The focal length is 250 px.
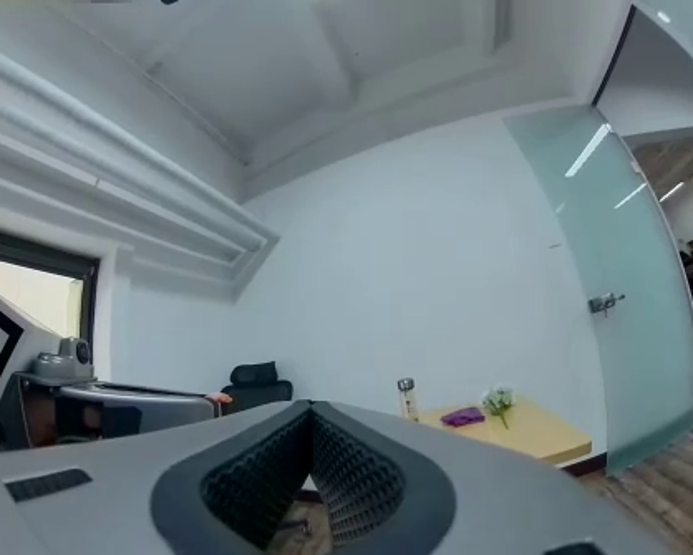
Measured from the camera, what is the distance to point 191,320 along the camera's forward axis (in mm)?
1543

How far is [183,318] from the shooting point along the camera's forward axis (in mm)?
1483

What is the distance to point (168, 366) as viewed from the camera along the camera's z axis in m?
1.28

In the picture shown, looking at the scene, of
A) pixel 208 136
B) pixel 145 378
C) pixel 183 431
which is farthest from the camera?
pixel 208 136

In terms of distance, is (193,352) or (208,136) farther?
(208,136)

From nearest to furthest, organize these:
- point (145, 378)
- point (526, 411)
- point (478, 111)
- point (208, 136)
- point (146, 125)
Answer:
point (526, 411), point (145, 378), point (146, 125), point (478, 111), point (208, 136)

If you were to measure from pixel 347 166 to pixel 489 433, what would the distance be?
1873 mm

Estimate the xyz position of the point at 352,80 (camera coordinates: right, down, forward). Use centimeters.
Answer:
(9.6, -188.3, 205.2)

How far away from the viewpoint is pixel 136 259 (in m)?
1.27

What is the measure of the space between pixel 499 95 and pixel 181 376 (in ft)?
10.80

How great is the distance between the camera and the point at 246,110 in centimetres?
206.2

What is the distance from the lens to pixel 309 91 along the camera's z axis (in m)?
2.09

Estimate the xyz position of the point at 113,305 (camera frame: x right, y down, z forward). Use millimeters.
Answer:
(-1200, 140, 972)

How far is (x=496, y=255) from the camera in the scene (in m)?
1.42

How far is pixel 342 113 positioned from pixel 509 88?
154.9 cm

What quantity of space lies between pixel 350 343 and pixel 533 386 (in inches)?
44.28

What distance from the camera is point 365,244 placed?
5.558 feet

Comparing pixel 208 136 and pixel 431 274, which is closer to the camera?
pixel 431 274

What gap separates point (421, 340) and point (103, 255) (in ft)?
6.51

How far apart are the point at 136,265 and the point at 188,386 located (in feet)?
2.82

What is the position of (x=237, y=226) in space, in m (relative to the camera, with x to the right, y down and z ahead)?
(-0.809, -0.393, 1.748)

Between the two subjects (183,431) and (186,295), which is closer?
(183,431)

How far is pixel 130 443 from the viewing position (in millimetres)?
50
